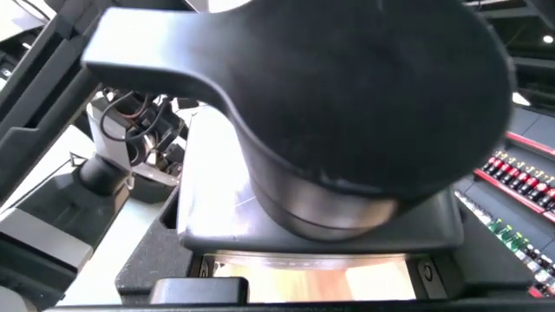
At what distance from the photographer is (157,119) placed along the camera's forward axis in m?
0.521

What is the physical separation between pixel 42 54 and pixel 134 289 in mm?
221

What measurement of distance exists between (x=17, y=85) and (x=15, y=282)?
0.361 metres

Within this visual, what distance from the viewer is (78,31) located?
8.00 inches

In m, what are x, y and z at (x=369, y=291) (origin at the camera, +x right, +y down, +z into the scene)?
(0.312, 0.461, 0.949)

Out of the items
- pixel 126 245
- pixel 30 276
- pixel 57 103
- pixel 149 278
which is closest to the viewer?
pixel 149 278

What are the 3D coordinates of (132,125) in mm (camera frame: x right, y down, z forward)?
(-269, -55, 526)

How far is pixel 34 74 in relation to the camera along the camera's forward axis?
0.211 metres

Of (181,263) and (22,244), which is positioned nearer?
(181,263)

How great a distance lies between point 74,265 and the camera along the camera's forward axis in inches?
17.80

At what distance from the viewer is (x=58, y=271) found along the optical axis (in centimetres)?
43.8

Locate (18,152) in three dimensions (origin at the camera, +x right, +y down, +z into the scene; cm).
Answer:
(-21.0, -0.2, 22.9)

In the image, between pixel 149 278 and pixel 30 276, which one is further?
pixel 30 276

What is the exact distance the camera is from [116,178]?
1.879ft

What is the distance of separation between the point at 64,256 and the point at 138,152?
0.210 metres

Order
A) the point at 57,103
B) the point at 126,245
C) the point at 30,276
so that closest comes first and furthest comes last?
the point at 57,103
the point at 30,276
the point at 126,245

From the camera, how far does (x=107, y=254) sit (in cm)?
134.6

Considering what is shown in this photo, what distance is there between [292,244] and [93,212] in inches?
23.74

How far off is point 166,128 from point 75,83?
0.342 meters

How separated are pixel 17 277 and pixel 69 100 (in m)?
0.365

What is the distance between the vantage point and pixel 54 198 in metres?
0.512

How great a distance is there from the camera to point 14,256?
0.418 meters

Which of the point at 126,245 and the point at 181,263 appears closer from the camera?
the point at 181,263
